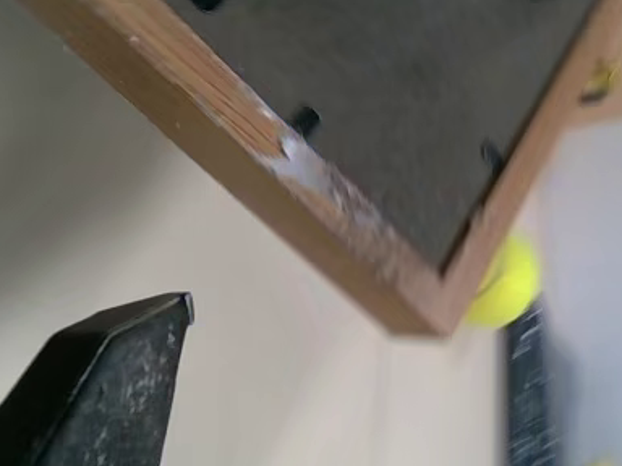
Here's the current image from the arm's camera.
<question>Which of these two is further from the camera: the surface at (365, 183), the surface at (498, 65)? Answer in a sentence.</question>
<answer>It would be the surface at (498, 65).</answer>
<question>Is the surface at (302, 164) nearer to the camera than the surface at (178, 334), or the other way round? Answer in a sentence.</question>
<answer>The surface at (178, 334) is nearer.</answer>
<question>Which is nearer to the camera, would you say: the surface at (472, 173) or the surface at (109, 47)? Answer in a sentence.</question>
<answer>The surface at (109, 47) is closer to the camera.</answer>
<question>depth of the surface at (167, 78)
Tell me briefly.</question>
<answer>Looks like 113mm.</answer>
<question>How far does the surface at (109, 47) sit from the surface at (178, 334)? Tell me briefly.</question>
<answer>Straight line: 52mm.</answer>
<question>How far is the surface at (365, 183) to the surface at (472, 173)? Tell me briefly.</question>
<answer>Around 38mm.</answer>
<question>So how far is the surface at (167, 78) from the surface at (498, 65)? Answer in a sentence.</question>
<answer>I'd say 105mm.</answer>
